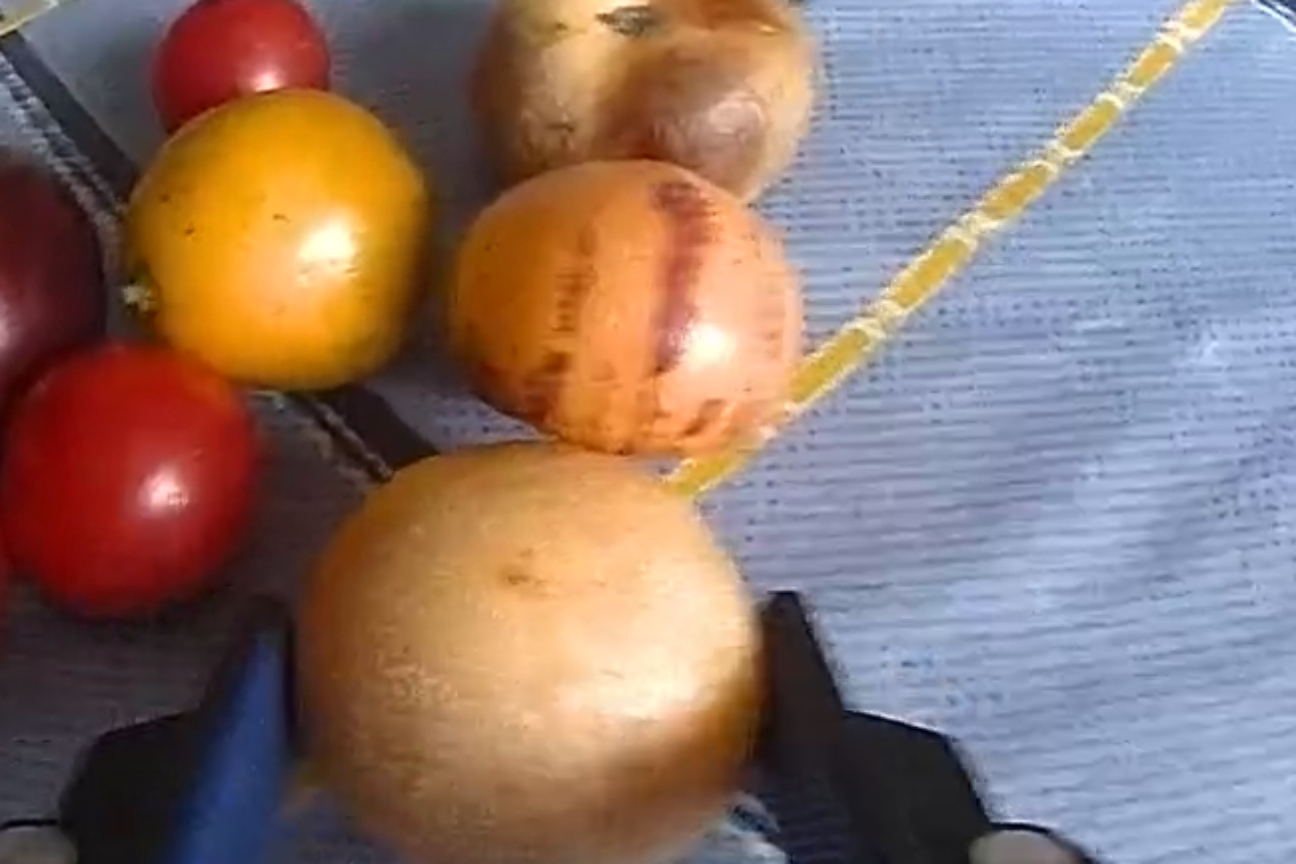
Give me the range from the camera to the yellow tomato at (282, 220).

5.3 inches

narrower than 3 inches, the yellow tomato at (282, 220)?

Yep

